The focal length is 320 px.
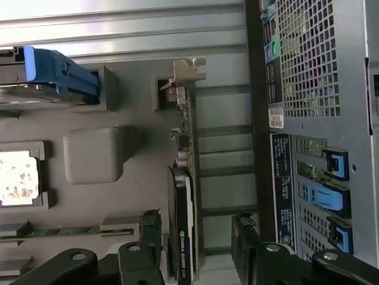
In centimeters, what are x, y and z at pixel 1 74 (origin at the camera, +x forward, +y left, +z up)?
(15.1, 9.2, 3.3)

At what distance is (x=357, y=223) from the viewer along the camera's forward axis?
16.7cm

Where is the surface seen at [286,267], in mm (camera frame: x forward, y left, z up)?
(95, -28, -37)

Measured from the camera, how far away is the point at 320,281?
97 mm

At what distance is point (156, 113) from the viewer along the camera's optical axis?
1.005 feet

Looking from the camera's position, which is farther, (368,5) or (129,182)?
(129,182)

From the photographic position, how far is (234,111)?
1.028 ft

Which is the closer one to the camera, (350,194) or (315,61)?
(350,194)

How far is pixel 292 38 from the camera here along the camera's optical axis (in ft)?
0.75

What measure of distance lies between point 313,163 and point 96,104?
187 millimetres

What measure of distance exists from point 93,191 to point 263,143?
16.9 cm

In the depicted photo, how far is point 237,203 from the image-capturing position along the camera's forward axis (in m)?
0.32

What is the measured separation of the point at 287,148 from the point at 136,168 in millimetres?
144

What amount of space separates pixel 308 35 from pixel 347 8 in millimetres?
48

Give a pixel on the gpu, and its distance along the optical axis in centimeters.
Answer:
[184,210], 23.5 centimeters

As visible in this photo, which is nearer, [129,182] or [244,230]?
[244,230]

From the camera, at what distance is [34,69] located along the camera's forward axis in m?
0.14

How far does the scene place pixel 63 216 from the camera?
1.001 ft
